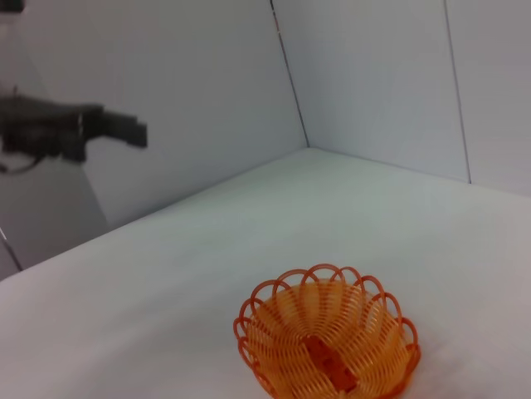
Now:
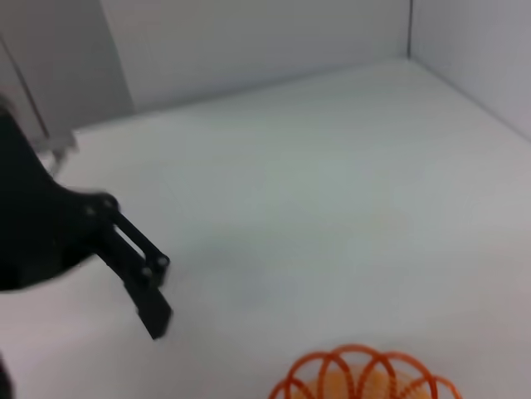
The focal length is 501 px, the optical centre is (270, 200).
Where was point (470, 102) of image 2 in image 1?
[355, 159]
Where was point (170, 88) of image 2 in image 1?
[135, 204]
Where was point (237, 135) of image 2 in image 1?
[194, 219]
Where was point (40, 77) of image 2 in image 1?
[21, 235]
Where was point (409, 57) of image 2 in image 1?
[309, 146]
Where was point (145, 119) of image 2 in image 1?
[120, 229]
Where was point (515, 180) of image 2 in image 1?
[390, 190]
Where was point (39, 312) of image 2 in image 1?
[68, 352]
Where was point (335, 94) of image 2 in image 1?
[261, 179]
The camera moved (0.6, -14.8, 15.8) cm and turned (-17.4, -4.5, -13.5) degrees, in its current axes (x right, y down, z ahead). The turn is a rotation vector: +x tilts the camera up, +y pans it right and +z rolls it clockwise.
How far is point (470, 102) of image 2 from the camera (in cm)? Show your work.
Same point in image 1: (355, 159)
Lens distortion: small
With the camera's turn undone = (355, 159) rotated by (17.4, 4.5, 13.5) degrees = (430, 25)
Shift in y = 25 - 102 = -77 px
Pixels from centre = 25 - 200 = -175 px
Depth = (focal length × move down - pixels from centre × move ahead) / shift = (501 × (-14.8) - (-175) × 15.8) / (-77) = (-7414.8 - (-2765)) / (-77) = -4649.8 / (-77) = 60.4 cm
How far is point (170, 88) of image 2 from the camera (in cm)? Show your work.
Same point in image 1: (135, 204)
Lens distortion: small
With the camera's turn undone = (135, 204) rotated by (17.4, 4.5, 13.5) degrees = (192, 21)
Shift in y = 21 - 88 = -67 px
Pixels from centre = 21 - 200 = -179 px
Depth = (focal length × move down - pixels from centre × move ahead) / shift = (501 × (-14.8) - (-179) × 15.8) / (-67) = (-7414.8 - (-2828.2)) / (-67) = -4586.6 / (-67) = 68.5 cm
